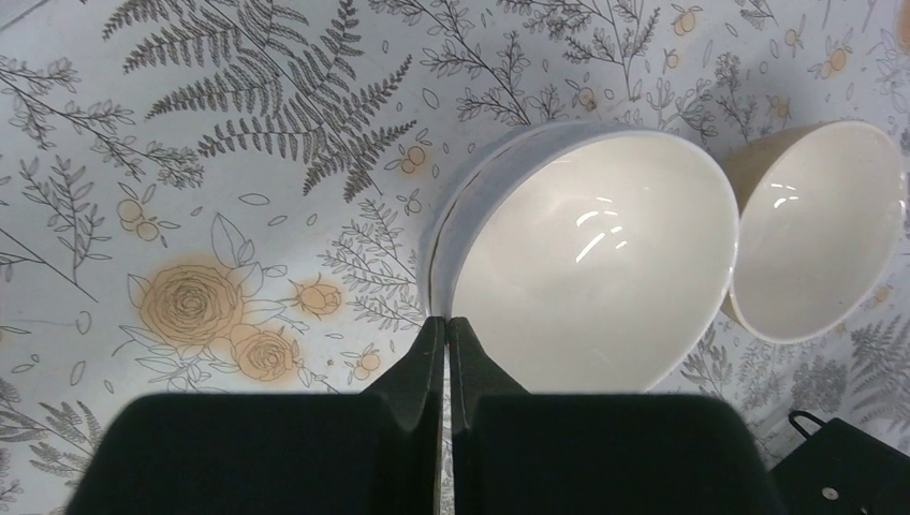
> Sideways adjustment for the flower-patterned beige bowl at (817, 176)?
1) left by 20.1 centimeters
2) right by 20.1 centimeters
2
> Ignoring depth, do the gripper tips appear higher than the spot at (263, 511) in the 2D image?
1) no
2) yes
2
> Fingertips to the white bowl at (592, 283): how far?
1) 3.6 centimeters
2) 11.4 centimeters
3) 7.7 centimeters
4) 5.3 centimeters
3
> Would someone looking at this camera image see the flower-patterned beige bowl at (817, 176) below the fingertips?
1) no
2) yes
1
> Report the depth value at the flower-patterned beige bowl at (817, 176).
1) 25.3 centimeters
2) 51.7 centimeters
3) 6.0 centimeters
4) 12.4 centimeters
1
